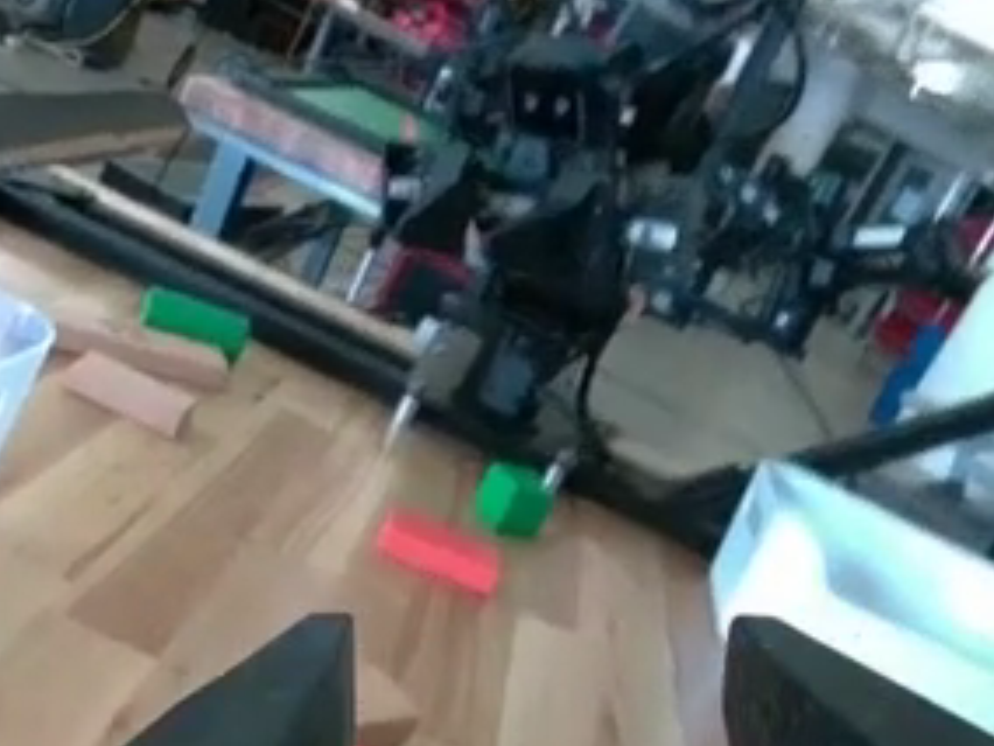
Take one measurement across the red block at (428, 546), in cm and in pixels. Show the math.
True size ≈ 6.4 cm
Opposite edges: (380, 529), (498, 572)
Size in pixels = sqrt((498 - 380)^2 + (572 - 529)^2) = 126 px
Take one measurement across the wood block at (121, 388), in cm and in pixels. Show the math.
True size ≈ 6.6 cm
Opposite edges: (71, 365), (185, 419)
Size in pixels = sqrt((185 - 71)^2 + (419 - 365)^2) = 126 px
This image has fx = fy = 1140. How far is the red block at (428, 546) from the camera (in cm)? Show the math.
Distance = focal length * true size / size in pixels = 1140 * 6.4 / 126 = 57.9 cm
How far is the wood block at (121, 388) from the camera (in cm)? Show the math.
Distance = focal length * true size / size in pixels = 1140 * 6.6 / 126 = 59.7 cm
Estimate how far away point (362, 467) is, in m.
0.647
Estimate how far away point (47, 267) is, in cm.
70.8
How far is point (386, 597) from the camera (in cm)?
52.3
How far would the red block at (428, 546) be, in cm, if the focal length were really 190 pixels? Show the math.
Distance = focal length * true size / size in pixels = 190 * 6.4 / 126 = 9.7 cm
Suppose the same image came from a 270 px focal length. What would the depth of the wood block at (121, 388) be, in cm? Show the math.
Distance = focal length * true size / size in pixels = 270 * 6.6 / 126 = 14.1 cm
